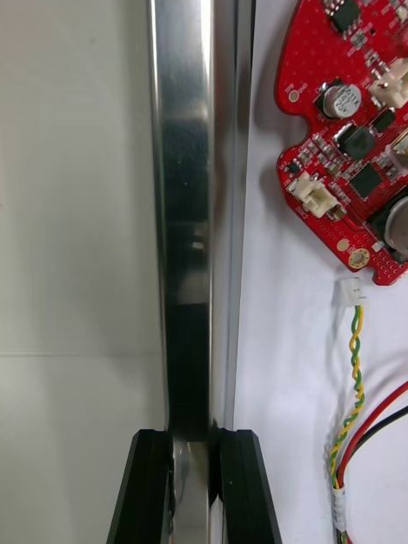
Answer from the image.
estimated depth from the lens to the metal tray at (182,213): 0.07 m
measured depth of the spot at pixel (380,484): 0.13 m
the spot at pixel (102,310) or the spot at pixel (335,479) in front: The spot at pixel (102,310)
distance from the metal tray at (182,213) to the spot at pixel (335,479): 0.12 m
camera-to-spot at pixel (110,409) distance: 0.12 m
